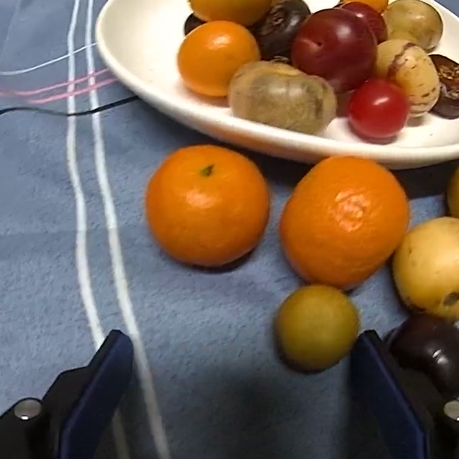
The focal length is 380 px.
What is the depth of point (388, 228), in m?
0.110
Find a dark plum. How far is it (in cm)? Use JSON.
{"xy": [432, 350], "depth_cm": 10.1}
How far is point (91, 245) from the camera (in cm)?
13.7
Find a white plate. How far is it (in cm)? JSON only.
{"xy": [144, 50], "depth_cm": 19.5}
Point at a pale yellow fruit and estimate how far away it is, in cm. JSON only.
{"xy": [445, 262], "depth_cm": 10.8}
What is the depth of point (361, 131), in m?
0.162
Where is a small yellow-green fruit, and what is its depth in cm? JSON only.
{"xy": [316, 327], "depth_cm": 10.6}
